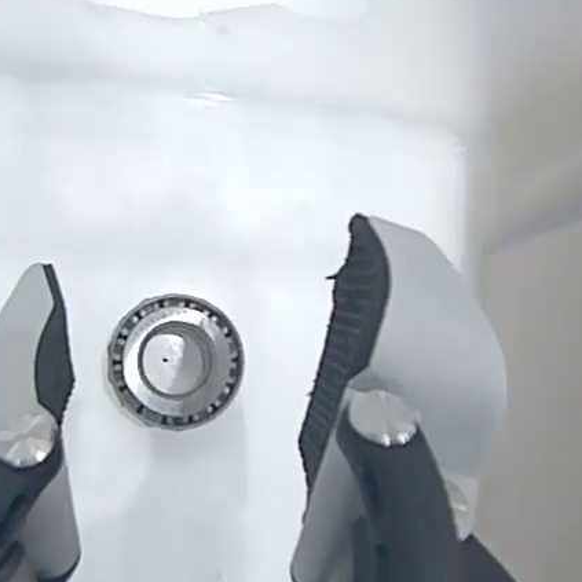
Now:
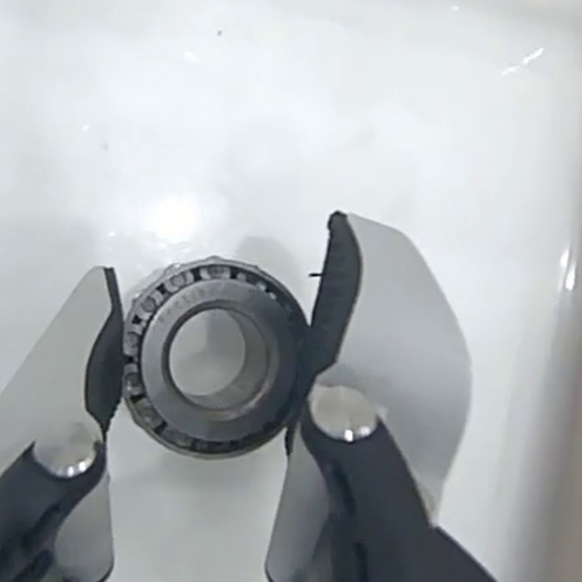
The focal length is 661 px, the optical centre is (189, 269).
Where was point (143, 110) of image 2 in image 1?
[158, 196]
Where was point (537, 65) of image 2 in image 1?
[423, 154]
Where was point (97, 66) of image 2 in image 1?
[126, 169]
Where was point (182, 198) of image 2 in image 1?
[186, 252]
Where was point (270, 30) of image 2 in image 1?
[239, 141]
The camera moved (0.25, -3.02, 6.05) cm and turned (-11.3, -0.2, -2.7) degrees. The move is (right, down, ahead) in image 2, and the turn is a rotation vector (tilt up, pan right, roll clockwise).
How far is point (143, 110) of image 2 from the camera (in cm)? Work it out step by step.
Same point in image 1: (158, 196)
Lens distortion: small
Corrected for the turn = (158, 196) rotated by (11.3, 0.2, 2.7) degrees = (166, 58)
Parallax in y = 58 − 110 = -52 px
Pixels from centre = 58 − 269 = -211 px
Depth = (focal length × move down − pixels from centre × move ahead) ÷ parallax = (661 × (-3.02) − (-211) × 6.05) ÷ (-52) = (-1996.22 − (-1276.55)) ÷ (-52) = -719.67 ÷ (-52) = 13.8 cm
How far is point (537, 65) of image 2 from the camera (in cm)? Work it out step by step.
Same point in image 1: (423, 154)
Lens distortion: too large to triangulate
Estimated depth ≈ 14.6 cm
